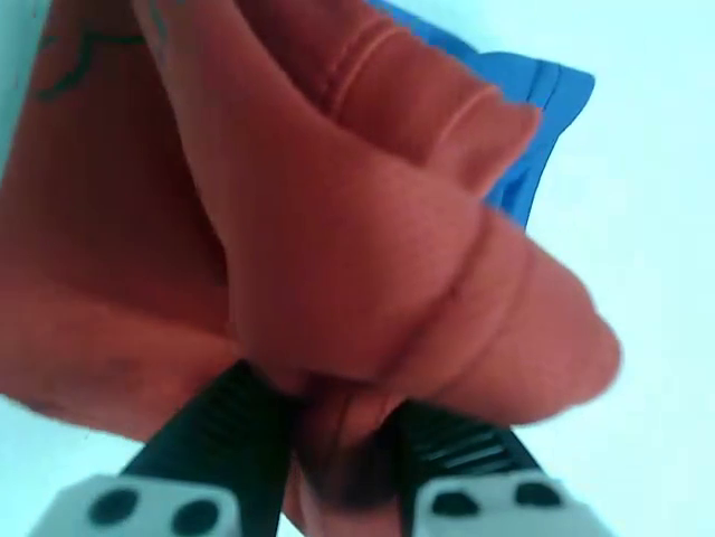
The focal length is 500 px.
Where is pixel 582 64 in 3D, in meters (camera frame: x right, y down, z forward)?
(0.098, -0.093, 0.231)

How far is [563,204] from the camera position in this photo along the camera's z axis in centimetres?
24.3

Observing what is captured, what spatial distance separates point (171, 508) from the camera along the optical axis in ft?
0.231

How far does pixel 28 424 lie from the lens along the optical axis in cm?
20.2

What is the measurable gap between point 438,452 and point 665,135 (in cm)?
23.4

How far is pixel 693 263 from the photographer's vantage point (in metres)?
0.271

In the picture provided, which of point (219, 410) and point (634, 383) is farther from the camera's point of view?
point (634, 383)

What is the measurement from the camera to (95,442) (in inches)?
8.25

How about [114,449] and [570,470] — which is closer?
[114,449]

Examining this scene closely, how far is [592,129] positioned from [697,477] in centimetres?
22.5

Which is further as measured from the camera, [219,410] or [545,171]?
[545,171]

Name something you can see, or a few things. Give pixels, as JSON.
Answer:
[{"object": "red shirt", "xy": [336, 224]}, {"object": "blue shirt", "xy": [547, 101]}]

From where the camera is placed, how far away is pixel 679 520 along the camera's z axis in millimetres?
310

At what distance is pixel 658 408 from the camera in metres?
0.286

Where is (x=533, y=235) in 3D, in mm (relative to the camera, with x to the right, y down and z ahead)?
(79, -16, 243)

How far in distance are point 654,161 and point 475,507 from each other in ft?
0.772

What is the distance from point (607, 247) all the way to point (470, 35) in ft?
0.406

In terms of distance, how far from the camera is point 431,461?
8.4cm
